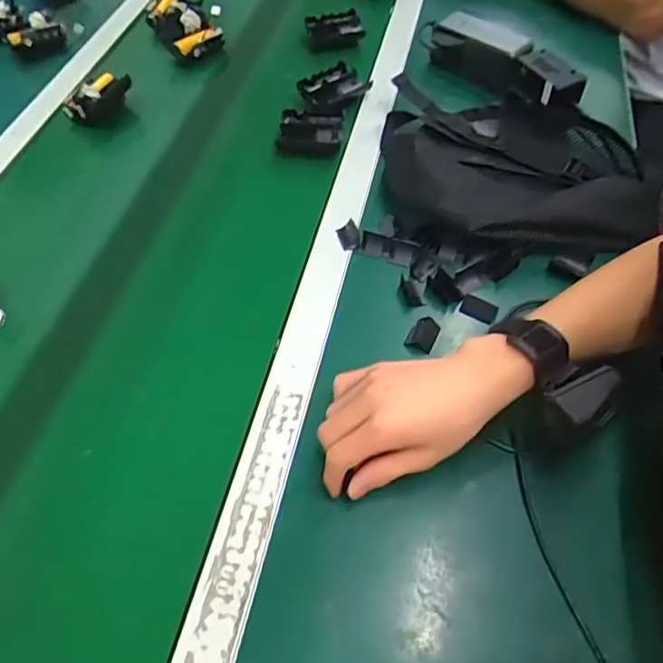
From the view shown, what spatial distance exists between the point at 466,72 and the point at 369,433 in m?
0.572

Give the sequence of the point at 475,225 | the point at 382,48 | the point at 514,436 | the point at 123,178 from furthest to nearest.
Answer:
the point at 382,48 > the point at 123,178 > the point at 475,225 > the point at 514,436

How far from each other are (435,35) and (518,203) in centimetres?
36.4

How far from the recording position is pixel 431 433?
15.69 inches

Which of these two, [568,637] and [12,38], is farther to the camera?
[12,38]

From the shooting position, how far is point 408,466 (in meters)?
0.410

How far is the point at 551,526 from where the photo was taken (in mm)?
422

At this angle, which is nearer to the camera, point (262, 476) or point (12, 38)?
point (262, 476)

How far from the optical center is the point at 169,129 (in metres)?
0.816

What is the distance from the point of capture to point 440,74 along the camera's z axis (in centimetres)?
77.8

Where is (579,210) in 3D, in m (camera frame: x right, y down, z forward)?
(0.241, -0.118, 0.549)

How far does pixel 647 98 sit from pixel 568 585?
0.866 metres

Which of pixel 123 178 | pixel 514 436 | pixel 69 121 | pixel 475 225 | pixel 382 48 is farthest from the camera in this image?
pixel 382 48

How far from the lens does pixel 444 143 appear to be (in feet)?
2.156

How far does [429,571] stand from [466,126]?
523 mm

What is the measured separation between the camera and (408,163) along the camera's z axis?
0.590 m

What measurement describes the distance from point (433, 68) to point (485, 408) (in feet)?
1.867

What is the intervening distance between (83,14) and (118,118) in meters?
0.344

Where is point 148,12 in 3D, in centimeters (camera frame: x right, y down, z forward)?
(-28.0, -48.7, 86.1)

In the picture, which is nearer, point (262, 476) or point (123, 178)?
point (262, 476)

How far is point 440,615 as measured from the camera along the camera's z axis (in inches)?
15.16

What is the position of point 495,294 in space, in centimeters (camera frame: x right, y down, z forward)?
(16.0, -3.6, 55.1)

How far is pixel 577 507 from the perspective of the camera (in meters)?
0.427
